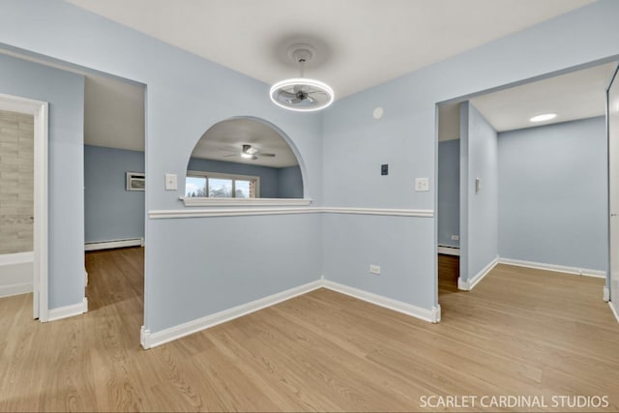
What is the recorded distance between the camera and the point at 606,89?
109 inches

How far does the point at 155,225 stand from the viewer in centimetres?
200

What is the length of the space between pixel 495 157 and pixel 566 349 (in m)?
3.50

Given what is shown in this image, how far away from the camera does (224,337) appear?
2.14m

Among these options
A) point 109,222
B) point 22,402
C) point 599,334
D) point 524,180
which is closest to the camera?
point 22,402

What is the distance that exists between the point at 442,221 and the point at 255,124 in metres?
4.31

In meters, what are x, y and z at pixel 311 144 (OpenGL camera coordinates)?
(0.03, 0.78, -3.23)

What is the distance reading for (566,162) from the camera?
4.07 m

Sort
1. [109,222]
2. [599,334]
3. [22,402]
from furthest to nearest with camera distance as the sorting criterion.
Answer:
[109,222], [599,334], [22,402]

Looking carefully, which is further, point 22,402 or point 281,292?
point 281,292

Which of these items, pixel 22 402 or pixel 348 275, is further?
pixel 348 275

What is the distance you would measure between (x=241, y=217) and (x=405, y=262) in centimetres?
172

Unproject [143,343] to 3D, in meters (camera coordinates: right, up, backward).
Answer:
(-1.27, -1.06, -1.97)

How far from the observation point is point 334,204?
324 centimetres

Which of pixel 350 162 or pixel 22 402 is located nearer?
pixel 22 402

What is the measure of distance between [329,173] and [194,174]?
553 centimetres

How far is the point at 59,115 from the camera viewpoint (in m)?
2.46

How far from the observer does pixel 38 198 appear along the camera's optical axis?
2.39m

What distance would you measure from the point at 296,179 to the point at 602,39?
761 cm

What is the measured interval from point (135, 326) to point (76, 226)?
1.19 metres

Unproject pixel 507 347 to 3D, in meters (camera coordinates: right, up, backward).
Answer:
(1.52, -1.08, -1.97)

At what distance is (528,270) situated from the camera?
4.18 meters

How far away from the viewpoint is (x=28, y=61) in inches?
91.5
